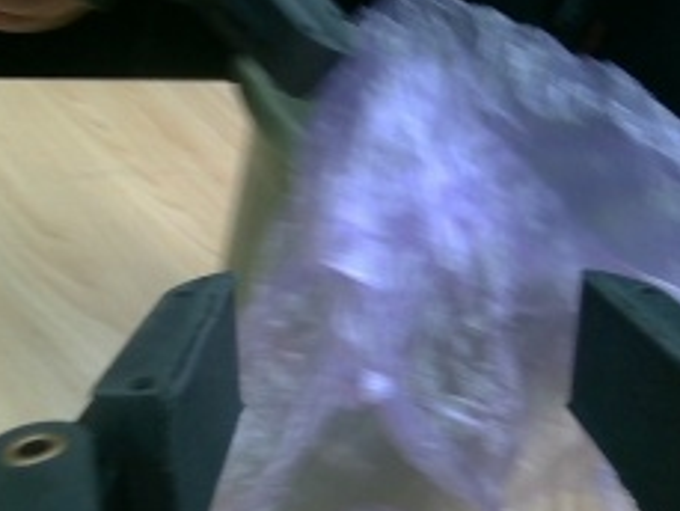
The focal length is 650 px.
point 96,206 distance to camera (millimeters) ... 470
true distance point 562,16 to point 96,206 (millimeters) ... 1947
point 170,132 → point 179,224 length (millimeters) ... 143
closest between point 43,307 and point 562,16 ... point 43,307
